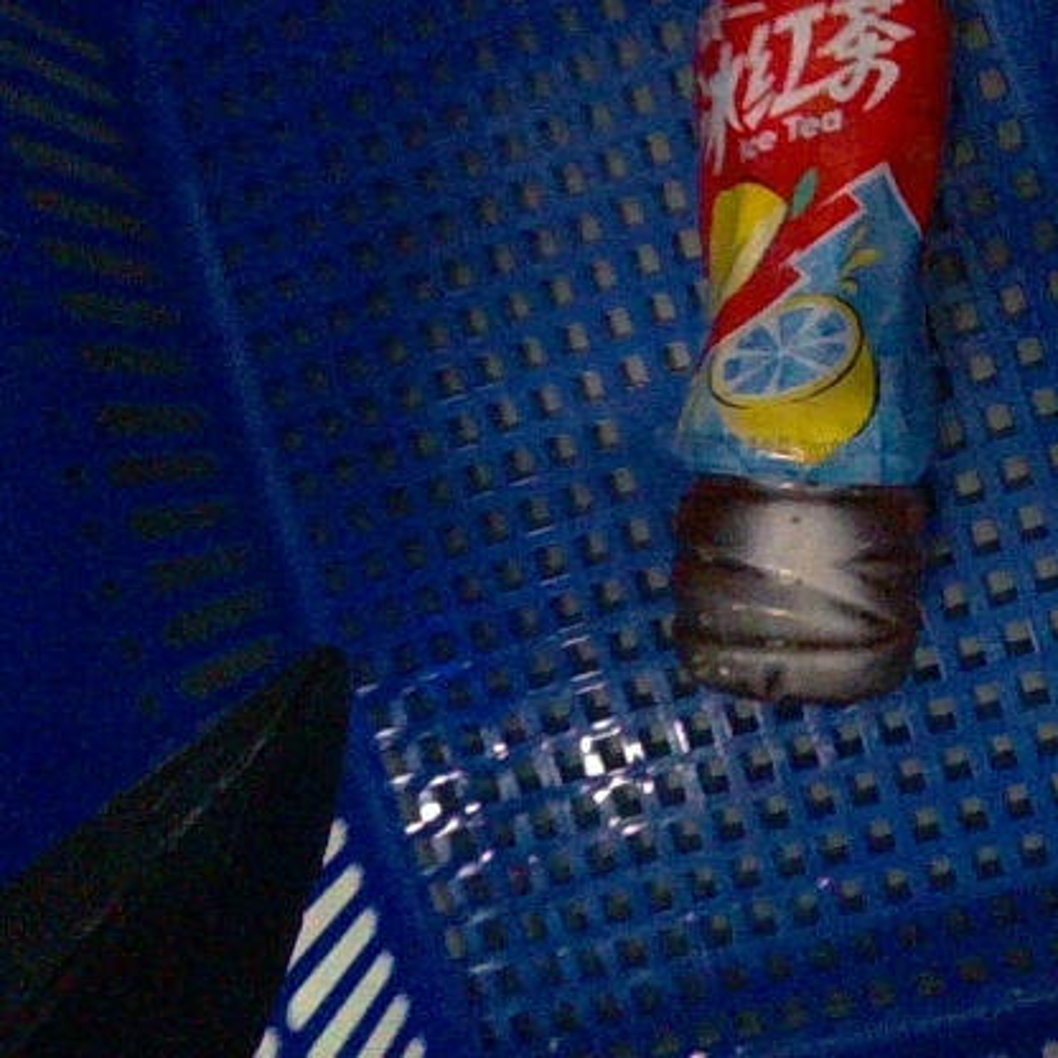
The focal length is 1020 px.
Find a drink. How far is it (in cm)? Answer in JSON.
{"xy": [804, 433], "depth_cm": 23.8}
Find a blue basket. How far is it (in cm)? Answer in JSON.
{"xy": [278, 293], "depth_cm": 31.8}
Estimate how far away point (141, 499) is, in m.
0.270
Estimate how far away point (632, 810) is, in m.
0.302
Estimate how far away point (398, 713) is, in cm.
31.3
